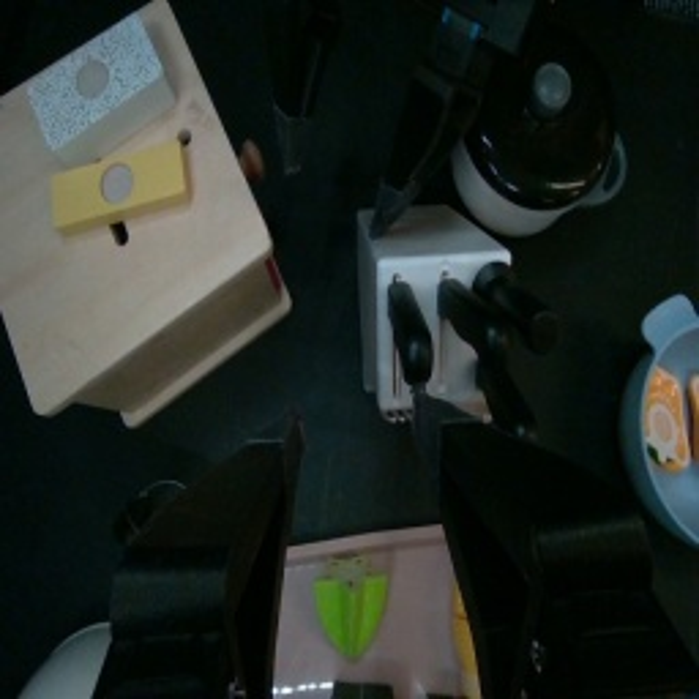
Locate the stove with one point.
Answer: I can't answer that: there isn't a stove in the photo.
